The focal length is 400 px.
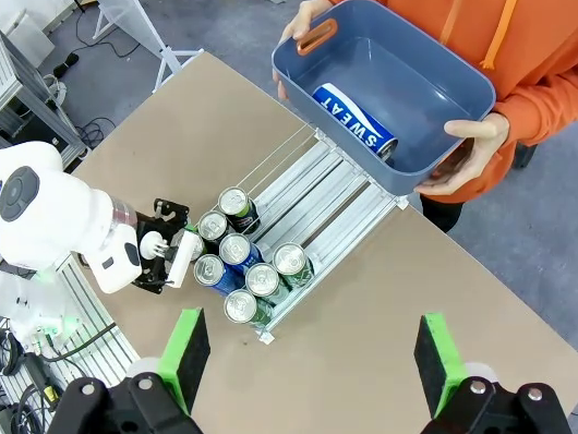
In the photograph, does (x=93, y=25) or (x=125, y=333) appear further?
(x=93, y=25)

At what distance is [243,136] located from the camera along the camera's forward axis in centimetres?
85.7

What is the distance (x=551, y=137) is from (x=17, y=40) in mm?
3455

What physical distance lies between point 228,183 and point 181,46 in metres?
1.78

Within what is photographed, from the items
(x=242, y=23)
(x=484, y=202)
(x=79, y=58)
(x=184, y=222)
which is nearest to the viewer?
(x=184, y=222)

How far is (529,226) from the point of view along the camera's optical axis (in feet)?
5.07

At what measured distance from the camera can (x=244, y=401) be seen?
668 millimetres

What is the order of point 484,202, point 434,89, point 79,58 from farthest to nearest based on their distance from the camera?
point 79,58
point 484,202
point 434,89

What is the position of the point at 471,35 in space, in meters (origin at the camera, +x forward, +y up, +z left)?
(0.478, 0.261, -0.260)

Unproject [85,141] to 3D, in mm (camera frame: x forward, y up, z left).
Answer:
(2070, 440, 1202)

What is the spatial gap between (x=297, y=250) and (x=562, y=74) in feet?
1.65

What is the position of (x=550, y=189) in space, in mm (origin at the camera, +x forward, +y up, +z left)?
(1577, 130, -1243)

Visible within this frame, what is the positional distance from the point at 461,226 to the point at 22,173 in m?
1.62

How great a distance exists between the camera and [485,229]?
5.177 ft

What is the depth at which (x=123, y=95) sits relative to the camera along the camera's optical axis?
2140mm

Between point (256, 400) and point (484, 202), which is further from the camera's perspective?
point (484, 202)

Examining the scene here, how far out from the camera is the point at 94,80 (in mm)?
2249

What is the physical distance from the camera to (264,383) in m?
0.68

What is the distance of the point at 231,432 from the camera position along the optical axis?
2.136 ft

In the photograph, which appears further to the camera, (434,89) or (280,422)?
(280,422)

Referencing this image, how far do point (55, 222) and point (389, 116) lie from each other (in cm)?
49.2

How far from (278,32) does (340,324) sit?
6.248 ft

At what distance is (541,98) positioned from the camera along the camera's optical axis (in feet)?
1.56
